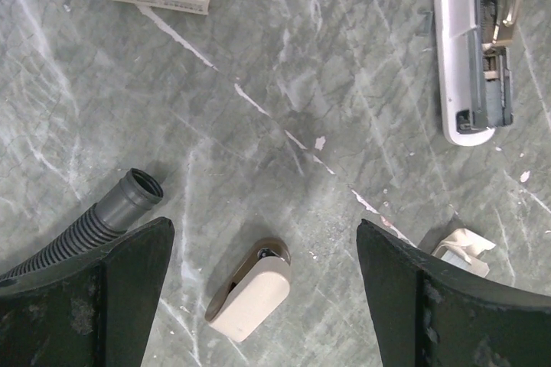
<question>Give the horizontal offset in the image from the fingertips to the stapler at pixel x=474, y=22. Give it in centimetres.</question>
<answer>Something like 11.7 centimetres to the right.</answer>
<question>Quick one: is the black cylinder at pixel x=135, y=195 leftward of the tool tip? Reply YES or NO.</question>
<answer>YES</answer>
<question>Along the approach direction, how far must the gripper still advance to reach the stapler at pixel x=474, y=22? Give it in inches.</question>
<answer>4.3 inches in the pointing direction.</answer>
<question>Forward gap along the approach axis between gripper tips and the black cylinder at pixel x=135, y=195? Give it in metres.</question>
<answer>Estimated 0.029 metres.</answer>
